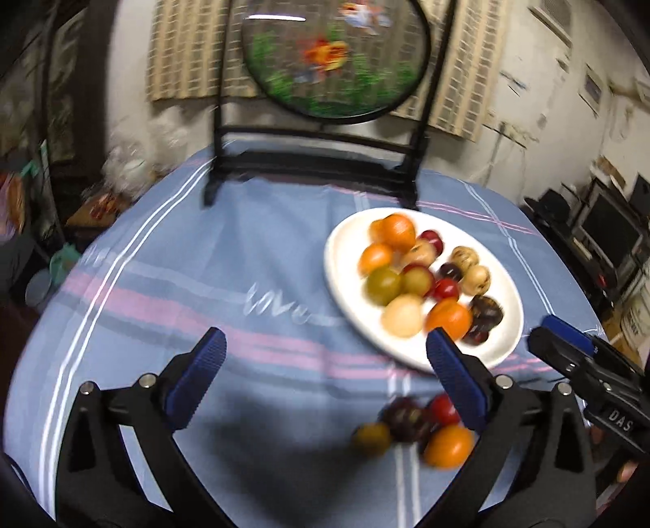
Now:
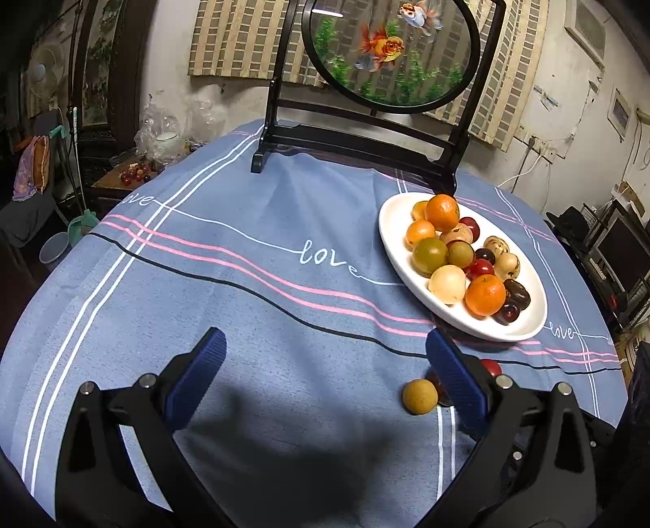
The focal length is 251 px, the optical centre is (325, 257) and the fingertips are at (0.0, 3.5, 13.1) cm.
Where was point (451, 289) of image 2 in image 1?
[405, 324]
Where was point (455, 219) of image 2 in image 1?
[411, 240]
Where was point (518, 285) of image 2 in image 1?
[488, 300]
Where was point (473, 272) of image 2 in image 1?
[436, 294]
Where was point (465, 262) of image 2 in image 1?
[422, 290]
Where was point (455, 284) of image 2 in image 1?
[409, 318]
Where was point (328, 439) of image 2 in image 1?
[282, 485]
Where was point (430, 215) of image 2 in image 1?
[385, 236]
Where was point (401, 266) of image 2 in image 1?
[350, 304]
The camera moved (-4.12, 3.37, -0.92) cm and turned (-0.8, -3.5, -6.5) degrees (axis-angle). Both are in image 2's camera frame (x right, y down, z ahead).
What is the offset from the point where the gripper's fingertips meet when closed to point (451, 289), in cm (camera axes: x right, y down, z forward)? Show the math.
Match in image 1: (405, 324)
Lens distortion: significant, but it mostly cancels in the depth
Without the rotation = (405, 324) rotated by (0.8, 3.5, 6.5) degrees = (414, 331)
Shift in y = 331 - 289 = 42 px
Pixels from centre = 331 - 257 = 74 px
Depth = (focal length · move down - pixels from centre · move ahead) / shift = (251 · 3.37 - 74 · (-0.92)) / 42 = (845.87 - (-68.08)) / 42 = 913.95 / 42 = 21.8 cm
Right of the camera ≈ 12.1 cm
Down from the camera ≈ 3.1 cm
Offset = (right, down, depth) - fingertips = (12.1, 3.1, 21.8) - (0.0, 3.5, 13.1) = (12.1, -0.4, 8.7) cm
Would closing now pinch that exact spot? no
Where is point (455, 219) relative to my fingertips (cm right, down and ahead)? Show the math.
Match in image 1: (411, 240)
Lens distortion: too large to triangulate
Depth ≈ 26.6 cm
Right of the camera ≈ 15.5 cm
Down from the camera ≈ -4.5 cm
Offset = (right, down, depth) - fingertips = (15.5, -4.5, 26.6) - (0.0, 3.5, 13.1) = (15.5, -8.0, 13.5) cm
Would closing now pinch that exact spot? no
